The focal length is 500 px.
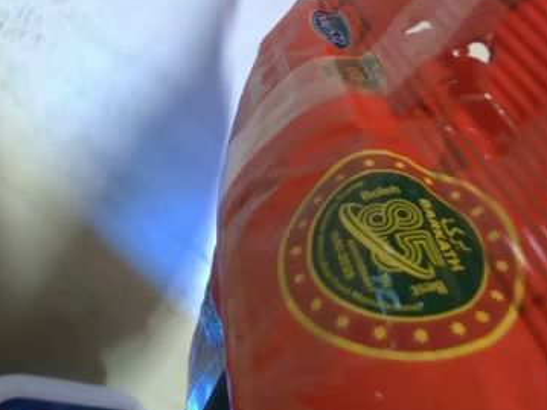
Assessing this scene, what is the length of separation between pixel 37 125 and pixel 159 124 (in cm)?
4.2

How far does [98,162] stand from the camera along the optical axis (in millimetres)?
185

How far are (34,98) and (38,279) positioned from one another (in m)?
0.086

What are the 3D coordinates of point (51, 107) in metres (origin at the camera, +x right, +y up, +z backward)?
(-0.077, 0.034, -0.171)

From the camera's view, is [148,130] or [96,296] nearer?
[148,130]

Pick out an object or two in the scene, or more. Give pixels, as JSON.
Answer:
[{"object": "red packet", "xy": [412, 256]}]

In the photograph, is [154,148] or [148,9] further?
[154,148]

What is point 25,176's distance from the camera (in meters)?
0.186

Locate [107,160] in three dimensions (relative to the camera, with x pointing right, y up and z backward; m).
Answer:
(-0.062, 0.017, -0.185)

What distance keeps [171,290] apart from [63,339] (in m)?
0.061

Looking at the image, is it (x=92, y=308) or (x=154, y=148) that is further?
(x=92, y=308)

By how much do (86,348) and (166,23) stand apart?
0.165 metres

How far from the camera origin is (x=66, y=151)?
18.1cm

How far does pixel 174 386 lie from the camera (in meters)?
0.273

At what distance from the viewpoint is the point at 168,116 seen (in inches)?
6.99

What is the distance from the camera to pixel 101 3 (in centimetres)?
15.3

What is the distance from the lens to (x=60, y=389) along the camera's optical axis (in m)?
0.175

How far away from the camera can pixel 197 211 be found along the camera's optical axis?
0.203 metres
